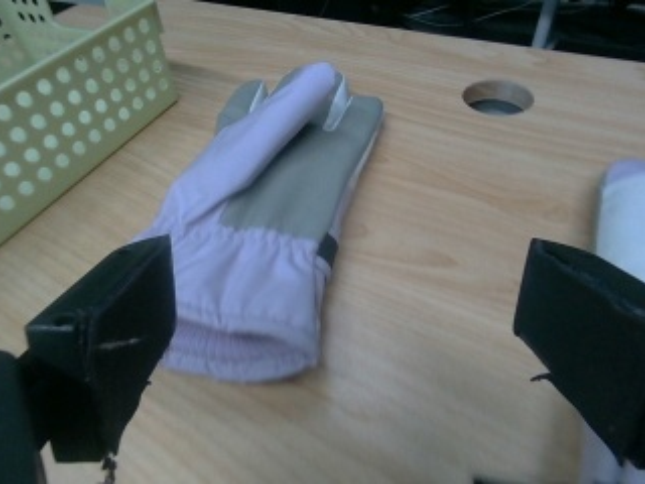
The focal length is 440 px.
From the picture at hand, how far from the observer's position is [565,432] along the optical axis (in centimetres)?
17.5

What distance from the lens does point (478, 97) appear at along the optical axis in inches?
13.63

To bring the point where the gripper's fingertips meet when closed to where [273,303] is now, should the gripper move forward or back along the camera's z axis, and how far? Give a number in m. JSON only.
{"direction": "forward", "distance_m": 0.070}

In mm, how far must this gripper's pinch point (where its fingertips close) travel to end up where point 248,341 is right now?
94

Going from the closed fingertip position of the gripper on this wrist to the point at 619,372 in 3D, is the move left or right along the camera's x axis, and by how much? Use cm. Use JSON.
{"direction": "right", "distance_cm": 4.2}

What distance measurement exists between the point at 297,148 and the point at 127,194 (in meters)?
0.121

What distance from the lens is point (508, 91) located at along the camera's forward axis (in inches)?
13.51

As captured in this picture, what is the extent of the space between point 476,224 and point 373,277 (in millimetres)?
68

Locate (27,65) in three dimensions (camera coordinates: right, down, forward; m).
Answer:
(-0.290, -0.173, 0.413)

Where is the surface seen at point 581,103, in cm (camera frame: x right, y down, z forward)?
(18.4, -9.8, 31.9)

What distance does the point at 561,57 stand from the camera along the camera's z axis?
363mm

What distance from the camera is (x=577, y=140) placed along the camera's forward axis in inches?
11.50

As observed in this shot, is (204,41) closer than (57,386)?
No

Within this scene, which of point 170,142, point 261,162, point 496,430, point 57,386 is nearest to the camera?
point 57,386

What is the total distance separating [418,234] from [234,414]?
0.440 feet

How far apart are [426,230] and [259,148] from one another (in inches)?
4.08

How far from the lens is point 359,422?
0.182 meters

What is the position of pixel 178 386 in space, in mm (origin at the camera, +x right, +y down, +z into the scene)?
(-66, 66, 197)

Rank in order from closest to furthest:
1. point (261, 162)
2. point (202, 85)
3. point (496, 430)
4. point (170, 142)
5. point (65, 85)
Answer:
point (496, 430) → point (261, 162) → point (65, 85) → point (170, 142) → point (202, 85)

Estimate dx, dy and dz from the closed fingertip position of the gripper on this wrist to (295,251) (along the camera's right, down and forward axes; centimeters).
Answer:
(-1.6, -0.2, 9.4)

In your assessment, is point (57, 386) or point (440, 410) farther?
point (440, 410)

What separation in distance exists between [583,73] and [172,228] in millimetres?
328

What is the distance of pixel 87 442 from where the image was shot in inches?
2.55

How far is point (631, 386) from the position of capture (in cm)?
6.7

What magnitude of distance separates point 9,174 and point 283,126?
6.61 inches

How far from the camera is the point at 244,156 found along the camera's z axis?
0.778ft

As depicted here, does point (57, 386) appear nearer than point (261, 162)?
Yes
